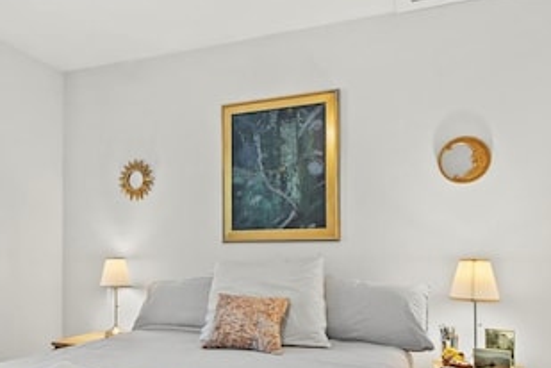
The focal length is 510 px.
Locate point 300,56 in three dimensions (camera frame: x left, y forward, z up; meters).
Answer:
(-0.13, 3.59, 0.81)

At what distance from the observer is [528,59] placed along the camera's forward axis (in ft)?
10.5

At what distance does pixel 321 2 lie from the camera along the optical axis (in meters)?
3.27

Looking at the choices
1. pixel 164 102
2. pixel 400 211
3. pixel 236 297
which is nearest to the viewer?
pixel 236 297

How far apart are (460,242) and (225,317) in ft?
4.73

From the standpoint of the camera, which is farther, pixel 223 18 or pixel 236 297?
pixel 223 18

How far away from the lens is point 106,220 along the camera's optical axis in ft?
12.6

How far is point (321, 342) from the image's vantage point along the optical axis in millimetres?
2590

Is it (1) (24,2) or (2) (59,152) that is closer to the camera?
(1) (24,2)

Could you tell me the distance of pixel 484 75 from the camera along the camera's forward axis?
3.24 metres

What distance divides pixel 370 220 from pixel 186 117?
1.49 m

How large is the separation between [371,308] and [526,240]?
96 cm

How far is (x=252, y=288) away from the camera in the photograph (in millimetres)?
2805

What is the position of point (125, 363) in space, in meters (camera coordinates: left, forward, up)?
(0.63, 2.03, -0.76)

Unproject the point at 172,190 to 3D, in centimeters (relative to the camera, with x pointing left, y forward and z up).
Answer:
(76, 370, -5)

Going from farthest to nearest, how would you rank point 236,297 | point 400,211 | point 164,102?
point 164,102 > point 400,211 > point 236,297

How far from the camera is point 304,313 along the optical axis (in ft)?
8.79

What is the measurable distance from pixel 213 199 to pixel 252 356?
1529 mm

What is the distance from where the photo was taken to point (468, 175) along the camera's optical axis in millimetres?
3152

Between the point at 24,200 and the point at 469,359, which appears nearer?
the point at 469,359

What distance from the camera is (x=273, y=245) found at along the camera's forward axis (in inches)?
135

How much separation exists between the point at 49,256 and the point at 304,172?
2043 millimetres

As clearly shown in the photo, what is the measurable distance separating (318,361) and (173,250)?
5.65 ft
